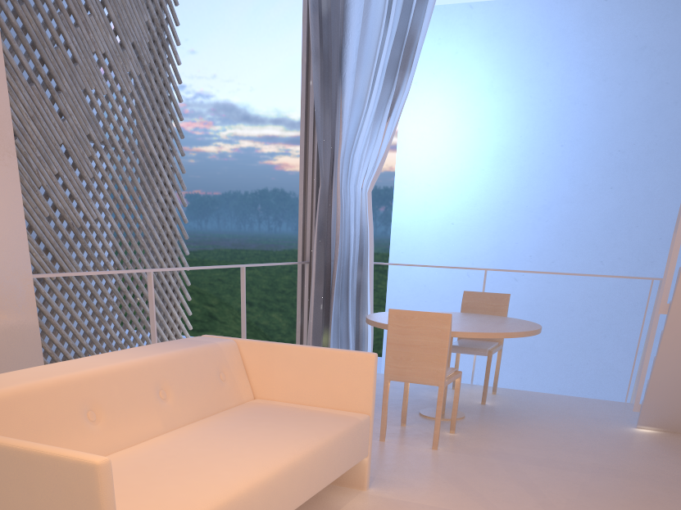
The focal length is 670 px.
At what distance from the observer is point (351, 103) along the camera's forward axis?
319cm

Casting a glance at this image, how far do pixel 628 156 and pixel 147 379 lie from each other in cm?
814

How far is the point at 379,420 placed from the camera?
7.87 ft

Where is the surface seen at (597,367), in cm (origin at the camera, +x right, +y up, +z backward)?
(320, -132, -864)

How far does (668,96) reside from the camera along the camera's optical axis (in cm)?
850

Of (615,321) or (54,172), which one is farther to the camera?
(615,321)

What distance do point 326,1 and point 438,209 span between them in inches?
258

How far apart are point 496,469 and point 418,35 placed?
71.5 inches

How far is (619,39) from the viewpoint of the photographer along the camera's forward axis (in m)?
8.72

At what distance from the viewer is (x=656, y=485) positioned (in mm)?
1811

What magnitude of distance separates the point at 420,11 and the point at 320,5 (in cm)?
38

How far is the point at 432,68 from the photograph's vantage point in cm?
952

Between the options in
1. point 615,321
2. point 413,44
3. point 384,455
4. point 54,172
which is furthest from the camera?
point 615,321

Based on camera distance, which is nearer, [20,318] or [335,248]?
[20,318]

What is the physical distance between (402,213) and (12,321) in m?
8.22

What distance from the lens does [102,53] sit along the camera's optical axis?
4734 mm

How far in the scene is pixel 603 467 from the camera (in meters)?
1.96

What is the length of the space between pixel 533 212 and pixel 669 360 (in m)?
7.07

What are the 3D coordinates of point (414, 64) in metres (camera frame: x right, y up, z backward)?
(0.28, 0.68, -3.14)

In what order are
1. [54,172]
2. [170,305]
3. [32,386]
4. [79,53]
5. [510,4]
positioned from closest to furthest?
[32,386] → [54,172] → [79,53] → [170,305] → [510,4]

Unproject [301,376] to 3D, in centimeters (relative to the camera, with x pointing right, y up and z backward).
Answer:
(-10, -29, -173)

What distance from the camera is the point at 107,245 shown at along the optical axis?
4636 millimetres
